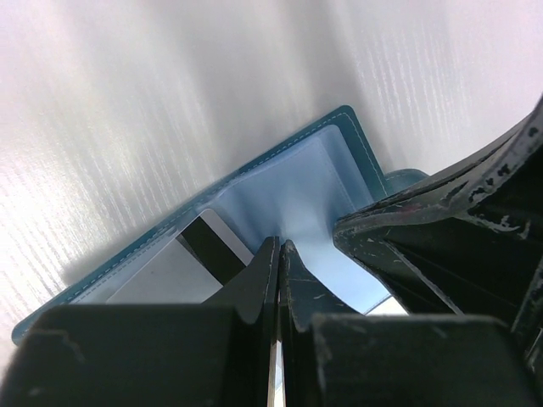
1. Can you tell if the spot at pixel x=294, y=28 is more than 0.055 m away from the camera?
yes
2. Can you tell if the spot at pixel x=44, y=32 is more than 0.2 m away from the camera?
no
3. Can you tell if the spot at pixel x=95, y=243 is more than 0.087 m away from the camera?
yes
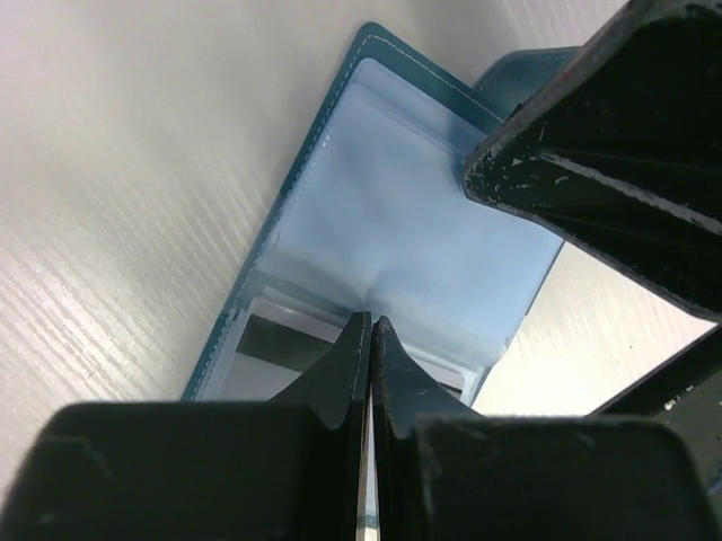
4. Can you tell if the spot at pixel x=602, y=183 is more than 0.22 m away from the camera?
no
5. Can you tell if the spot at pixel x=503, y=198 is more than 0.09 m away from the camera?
yes
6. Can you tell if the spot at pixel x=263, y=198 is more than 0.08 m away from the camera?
yes
